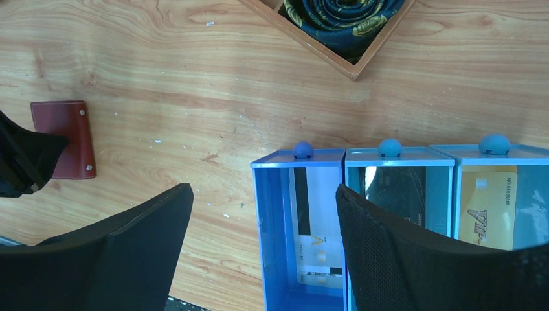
Let me check the distance from the point at (198, 85) to the point at (450, 201). Measure in inches. Answer in JSON.
Answer: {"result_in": 10.6}
How far is it from the point at (250, 213) over to the point at (347, 250) in inches? Answer in JSON.
Answer: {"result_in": 8.3}
i need the depth for the point at (250, 213)
Measure in inches. Answer in JSON.
Answer: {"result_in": 12.8}
Is the point at (392, 44) more remote from the camera than the point at (198, 85)? Answer in JSON.
Answer: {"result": false}
Which is the more distant of the point at (302, 205) and the point at (450, 201)? Answer in JSON.
Answer: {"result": "point at (302, 205)"}
